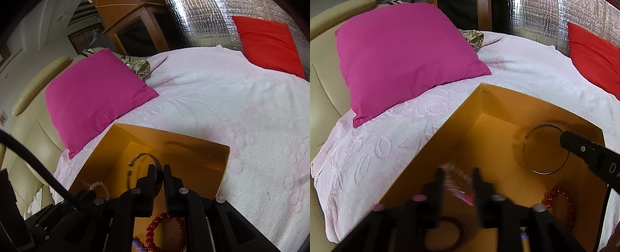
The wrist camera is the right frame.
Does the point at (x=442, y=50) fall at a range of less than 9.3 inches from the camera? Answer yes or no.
no

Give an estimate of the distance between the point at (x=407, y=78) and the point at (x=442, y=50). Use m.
0.114 metres

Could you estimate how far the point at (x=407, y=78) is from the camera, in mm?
263 millimetres

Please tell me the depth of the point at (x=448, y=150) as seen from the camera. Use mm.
171 millimetres

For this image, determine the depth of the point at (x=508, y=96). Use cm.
18.7 centimetres

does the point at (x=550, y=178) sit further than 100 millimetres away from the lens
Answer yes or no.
yes

